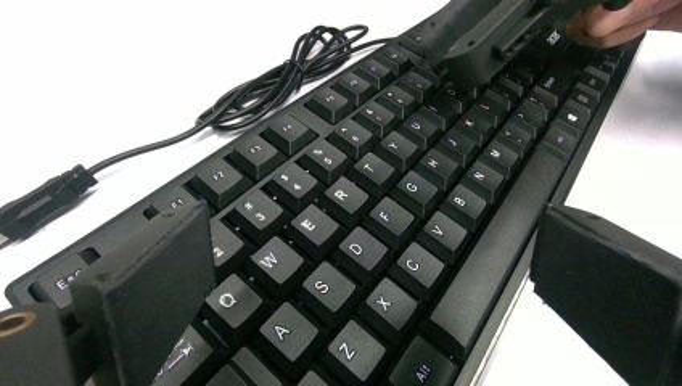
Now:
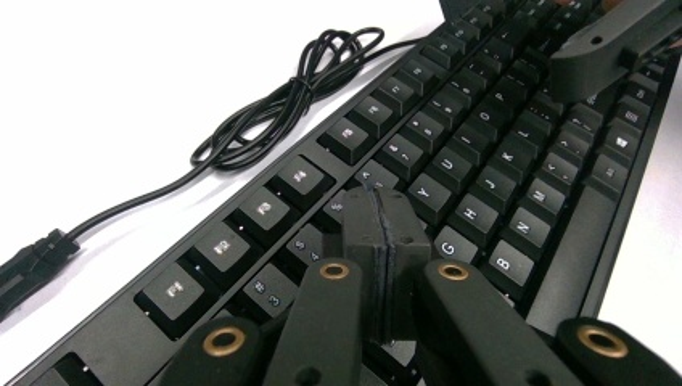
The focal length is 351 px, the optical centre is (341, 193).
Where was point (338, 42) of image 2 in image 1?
[328, 36]
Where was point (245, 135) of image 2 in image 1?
[241, 104]
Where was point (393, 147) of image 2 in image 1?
[369, 110]
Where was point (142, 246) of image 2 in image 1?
[150, 186]
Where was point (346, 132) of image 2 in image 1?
[329, 98]
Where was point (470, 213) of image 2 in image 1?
[433, 162]
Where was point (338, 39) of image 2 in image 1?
[328, 34]
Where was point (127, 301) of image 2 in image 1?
[138, 211]
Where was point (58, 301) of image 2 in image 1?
[77, 224]
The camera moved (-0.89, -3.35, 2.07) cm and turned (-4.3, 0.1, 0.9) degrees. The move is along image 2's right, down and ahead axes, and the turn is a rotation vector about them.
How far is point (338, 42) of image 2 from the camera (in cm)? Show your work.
Match in image 1: (328, 36)
Lens distortion: small
Without the rotation = (328, 36) rotated by (4.3, -0.1, -0.9) degrees = (324, 3)
Parallax in y = 3 − 42 = -39 px
Pixels from centre = 3 − 193 = -190 px
Depth = (focal length × move down − pixels from centre × move ahead) / parallax = (351 × (-3.35) − (-190) × 2.07) / (-39) = (-1175.85 − (-393.3)) / (-39) = -782.55 / (-39) = 20.1 cm
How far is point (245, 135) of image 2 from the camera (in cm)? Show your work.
Match in image 1: (241, 104)
Lens distortion: small
Without the rotation = (241, 104) rotated by (4.3, -0.1, -0.9) degrees = (236, 77)
Parallax in y = 77 − 135 = -58 px
Pixels from centre = 77 − 193 = -116 px
Depth = (focal length × move down − pixels from centre × move ahead) / parallax = (351 × (-3.35) − (-116) × 2.07) / (-58) = (-1175.85 − (-240.12)) / (-58) = -935.73 / (-58) = 16.1 cm
